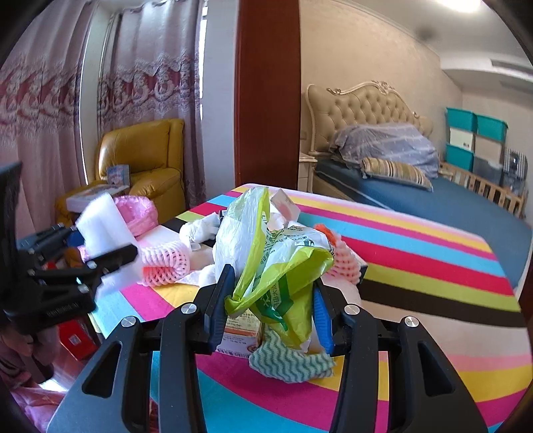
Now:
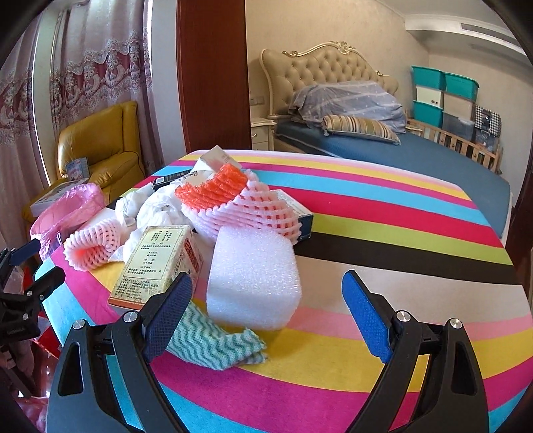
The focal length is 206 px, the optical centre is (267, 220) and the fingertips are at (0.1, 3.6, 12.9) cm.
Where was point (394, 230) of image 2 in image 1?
[428, 281]
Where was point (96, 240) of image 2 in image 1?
[168, 261]
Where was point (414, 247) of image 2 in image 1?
[443, 296]
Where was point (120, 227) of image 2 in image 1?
[188, 251]
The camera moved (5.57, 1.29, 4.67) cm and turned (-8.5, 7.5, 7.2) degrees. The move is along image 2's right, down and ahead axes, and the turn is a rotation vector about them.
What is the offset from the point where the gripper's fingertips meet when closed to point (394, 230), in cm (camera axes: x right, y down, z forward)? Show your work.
Match in image 1: (428, 281)
Lens distortion: too large to triangulate
Depth by eye: about 24.5 cm
Right of the camera: about 17.5 cm
Down from the camera: about 1.5 cm
Offset = (right, down, depth) - fingertips = (17.5, 1.5, 24.5) - (0.1, 3.6, 12.9) = (17.4, -2.1, 11.6) cm
Is that point where the fingertips would close? no
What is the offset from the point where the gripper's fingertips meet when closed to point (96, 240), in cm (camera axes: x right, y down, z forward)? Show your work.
Match in image 1: (168, 261)
Lens distortion: too large to triangulate
Depth by eye: about 19.1 cm
Right of the camera: about -21.6 cm
Down from the camera: about 2.5 cm
Offset = (right, down, depth) - fingertips = (-21.6, 2.5, 19.1) - (0.1, 3.6, 12.9) = (-21.7, -1.1, 6.2) cm
Is that point where the fingertips would close? no
